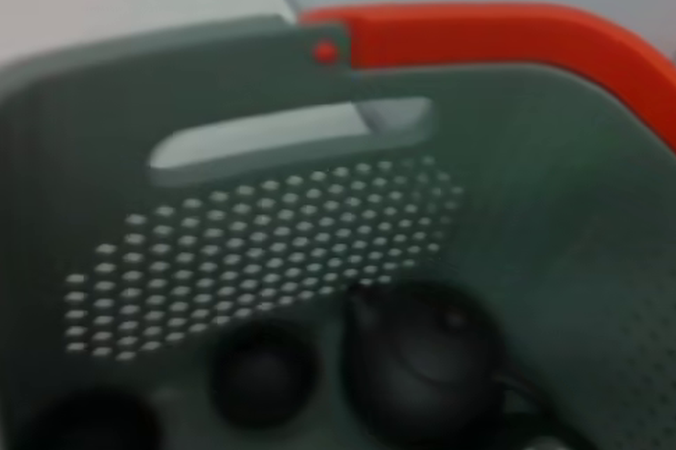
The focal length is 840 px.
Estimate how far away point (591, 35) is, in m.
0.34
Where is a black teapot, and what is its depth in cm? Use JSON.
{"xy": [423, 350], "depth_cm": 36.8}
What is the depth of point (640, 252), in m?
0.35
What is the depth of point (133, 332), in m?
0.35
